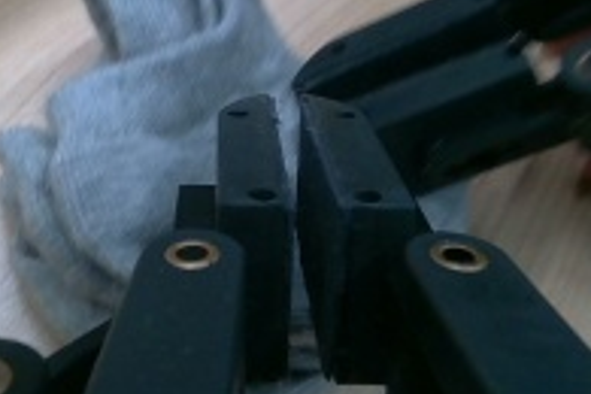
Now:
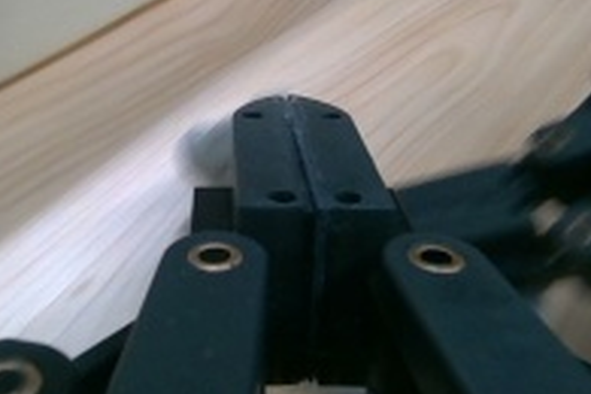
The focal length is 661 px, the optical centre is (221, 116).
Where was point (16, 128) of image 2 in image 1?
out of view
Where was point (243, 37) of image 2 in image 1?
out of view
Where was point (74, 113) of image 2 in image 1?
out of view
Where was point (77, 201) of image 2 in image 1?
out of view
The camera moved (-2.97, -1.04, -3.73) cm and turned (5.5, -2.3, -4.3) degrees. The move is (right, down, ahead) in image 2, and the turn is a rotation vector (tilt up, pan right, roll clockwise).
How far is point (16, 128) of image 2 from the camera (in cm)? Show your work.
Match in image 1: out of view, so can't triangulate
Estimated depth ≈ 18.6 cm
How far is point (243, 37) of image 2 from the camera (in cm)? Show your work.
Match in image 1: out of view, so can't triangulate
Estimated depth ≈ 22.9 cm
